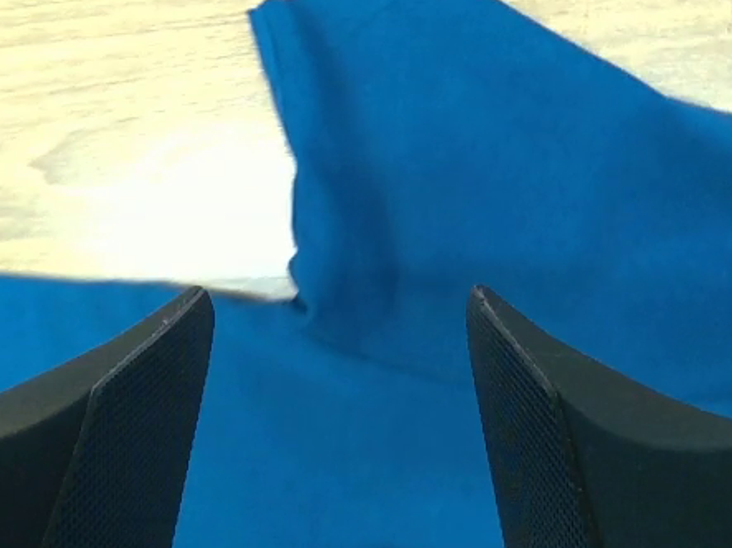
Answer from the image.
Estimate the distance between the fingertips and the navy cloth @ (678, 238). Answer: Looks like 12.4 cm.
